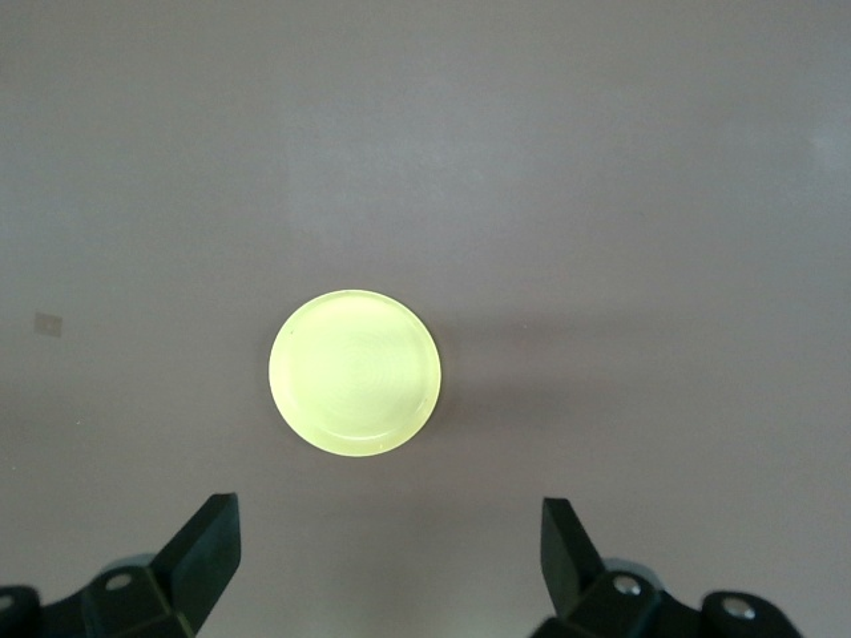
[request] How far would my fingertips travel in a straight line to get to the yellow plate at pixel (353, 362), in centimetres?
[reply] Approximately 41.0 cm.
